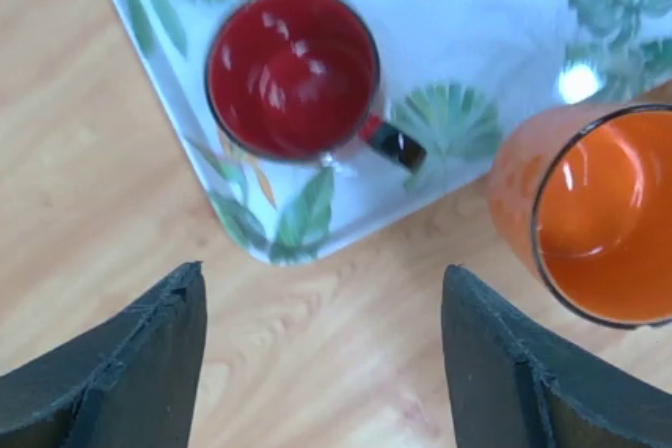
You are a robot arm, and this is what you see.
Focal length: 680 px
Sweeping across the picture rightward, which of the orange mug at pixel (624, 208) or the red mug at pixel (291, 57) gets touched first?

the red mug

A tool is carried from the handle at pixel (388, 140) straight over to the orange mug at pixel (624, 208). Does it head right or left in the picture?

right

